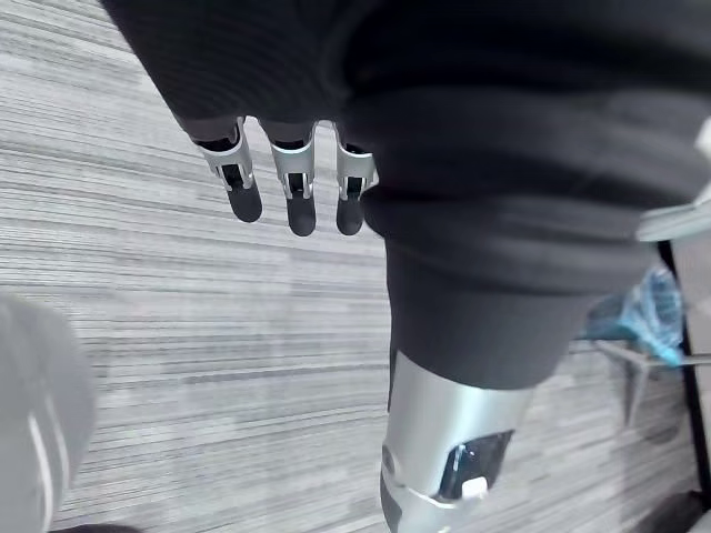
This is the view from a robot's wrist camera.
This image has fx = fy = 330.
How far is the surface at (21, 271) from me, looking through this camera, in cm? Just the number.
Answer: 44.0
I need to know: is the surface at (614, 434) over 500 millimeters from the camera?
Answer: Yes
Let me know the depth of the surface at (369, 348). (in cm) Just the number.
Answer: 68.8
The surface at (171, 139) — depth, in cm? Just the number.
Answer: 56.0
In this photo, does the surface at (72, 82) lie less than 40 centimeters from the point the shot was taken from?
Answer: No
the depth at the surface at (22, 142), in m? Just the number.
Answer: 0.462
